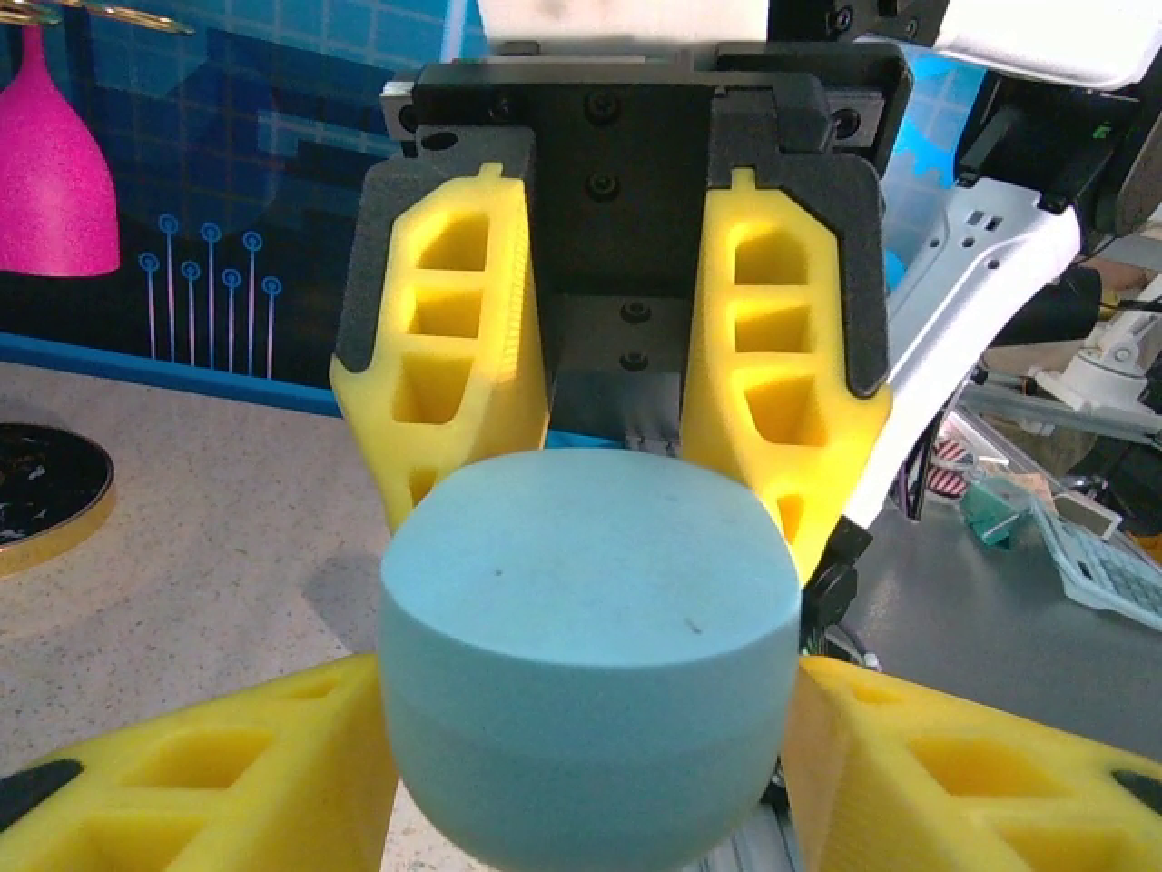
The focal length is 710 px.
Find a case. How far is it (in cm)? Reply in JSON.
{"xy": [590, 656], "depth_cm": 4.9}
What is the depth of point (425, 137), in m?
0.117
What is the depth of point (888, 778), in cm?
6.1
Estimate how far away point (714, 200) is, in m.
0.104
